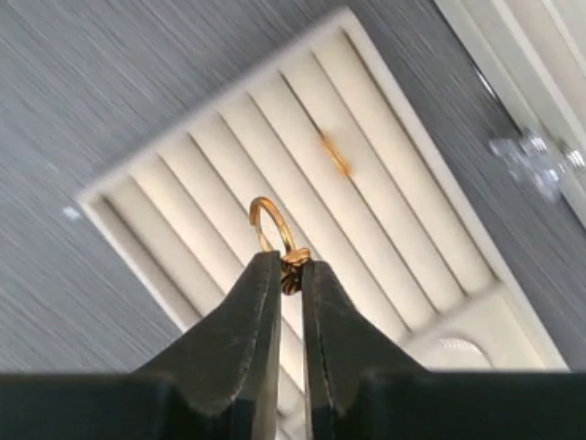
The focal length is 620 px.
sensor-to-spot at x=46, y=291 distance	29 centimeters
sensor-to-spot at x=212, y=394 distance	7 centimeters
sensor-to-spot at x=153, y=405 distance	4 centimeters
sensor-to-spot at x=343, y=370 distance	8 centimeters
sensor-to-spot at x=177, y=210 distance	27 centimeters
